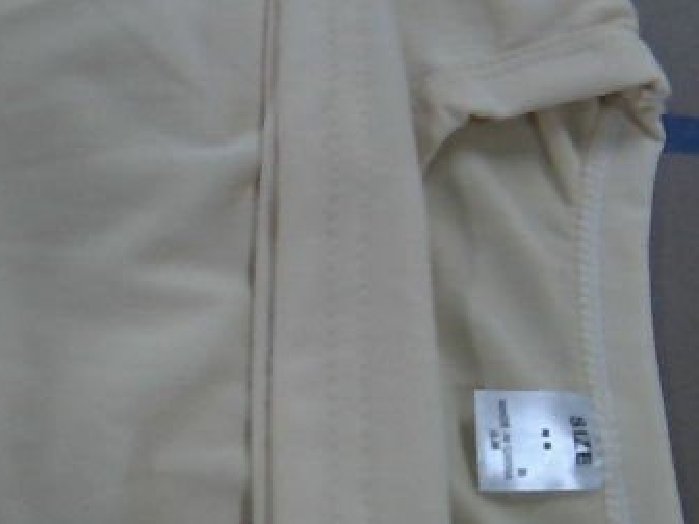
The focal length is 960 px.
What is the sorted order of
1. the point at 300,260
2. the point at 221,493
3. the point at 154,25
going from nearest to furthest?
the point at 221,493
the point at 300,260
the point at 154,25

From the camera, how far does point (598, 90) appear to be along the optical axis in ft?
0.74

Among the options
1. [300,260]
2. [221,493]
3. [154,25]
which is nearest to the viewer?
[221,493]

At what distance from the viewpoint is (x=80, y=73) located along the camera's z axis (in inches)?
8.48

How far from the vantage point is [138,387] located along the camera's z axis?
18.5 cm

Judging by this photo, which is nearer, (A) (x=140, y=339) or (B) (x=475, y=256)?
(A) (x=140, y=339)

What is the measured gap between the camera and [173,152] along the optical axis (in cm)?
20.9

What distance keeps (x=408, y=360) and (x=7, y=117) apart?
0.332 ft

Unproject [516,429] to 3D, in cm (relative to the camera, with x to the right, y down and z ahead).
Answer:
(3.4, 3.4, 19.5)

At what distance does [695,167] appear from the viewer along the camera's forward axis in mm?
233

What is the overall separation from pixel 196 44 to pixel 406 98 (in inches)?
1.96

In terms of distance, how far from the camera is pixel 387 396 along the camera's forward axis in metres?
0.19

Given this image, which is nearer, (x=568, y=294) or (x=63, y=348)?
(x=63, y=348)

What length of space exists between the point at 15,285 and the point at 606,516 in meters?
0.13

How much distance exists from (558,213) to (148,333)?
0.308 feet

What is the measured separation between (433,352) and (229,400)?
1.69 inches

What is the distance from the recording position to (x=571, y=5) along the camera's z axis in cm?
23.3

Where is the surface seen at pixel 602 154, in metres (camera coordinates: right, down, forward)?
(0.057, -0.024, 0.226)

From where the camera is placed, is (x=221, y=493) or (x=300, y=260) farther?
(x=300, y=260)

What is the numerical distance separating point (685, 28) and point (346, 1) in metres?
0.09

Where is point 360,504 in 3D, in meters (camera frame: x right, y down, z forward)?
(0.002, 0.046, 0.180)

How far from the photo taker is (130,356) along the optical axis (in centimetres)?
18.8

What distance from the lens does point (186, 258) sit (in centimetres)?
19.9
